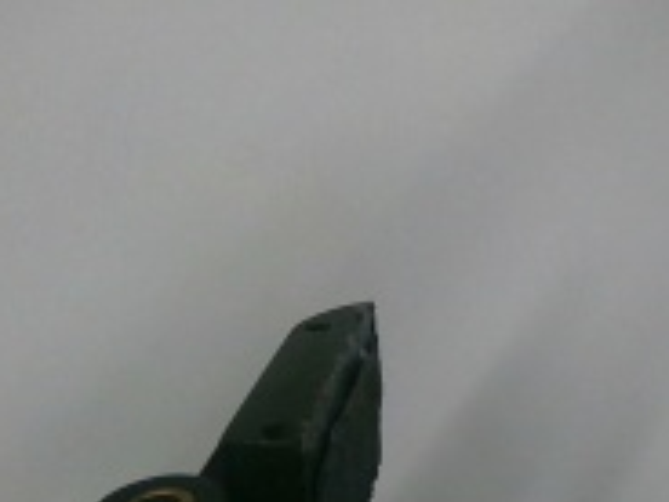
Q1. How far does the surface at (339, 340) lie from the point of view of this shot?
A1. 93 millimetres.

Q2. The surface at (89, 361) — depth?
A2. 199 millimetres.

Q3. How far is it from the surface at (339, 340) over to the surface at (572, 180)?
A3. 140 millimetres.

